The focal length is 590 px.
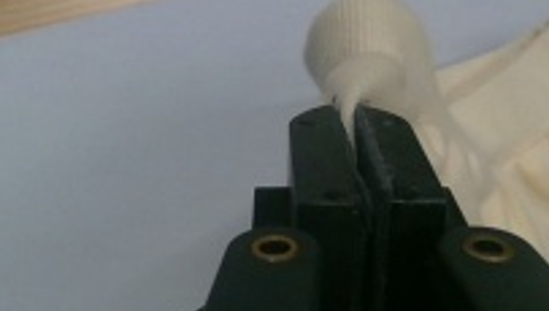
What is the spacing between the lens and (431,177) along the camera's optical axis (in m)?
0.09

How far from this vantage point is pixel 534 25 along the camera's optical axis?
28.4 centimetres

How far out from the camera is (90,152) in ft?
0.71

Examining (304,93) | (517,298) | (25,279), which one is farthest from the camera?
(304,93)

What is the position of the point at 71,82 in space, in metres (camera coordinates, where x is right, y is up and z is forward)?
(-0.080, 0.029, 0.232)

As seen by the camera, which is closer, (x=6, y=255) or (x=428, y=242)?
(x=428, y=242)

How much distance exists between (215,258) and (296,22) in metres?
0.12

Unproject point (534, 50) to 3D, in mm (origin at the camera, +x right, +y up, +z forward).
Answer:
(108, 44, 241)

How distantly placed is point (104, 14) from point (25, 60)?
3.9cm

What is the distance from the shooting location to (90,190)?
0.21 m

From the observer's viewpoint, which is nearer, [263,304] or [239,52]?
[263,304]

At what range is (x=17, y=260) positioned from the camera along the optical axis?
19.1cm

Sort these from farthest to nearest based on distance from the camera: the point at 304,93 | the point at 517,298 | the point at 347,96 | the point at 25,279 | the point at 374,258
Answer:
the point at 304,93 > the point at 25,279 > the point at 347,96 > the point at 374,258 > the point at 517,298

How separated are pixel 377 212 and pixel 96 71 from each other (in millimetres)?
179

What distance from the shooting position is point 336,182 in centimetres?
8.5

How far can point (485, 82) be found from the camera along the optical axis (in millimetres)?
235

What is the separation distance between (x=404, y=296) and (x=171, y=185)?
14.3 cm

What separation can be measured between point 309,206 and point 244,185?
5.38 inches

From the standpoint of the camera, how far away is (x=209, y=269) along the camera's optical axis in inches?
7.76

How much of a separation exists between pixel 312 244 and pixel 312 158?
0.071ft

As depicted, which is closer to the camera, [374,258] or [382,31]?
[374,258]

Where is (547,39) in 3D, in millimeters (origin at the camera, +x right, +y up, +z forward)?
(115, 49, 243)

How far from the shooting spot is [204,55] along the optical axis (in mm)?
248
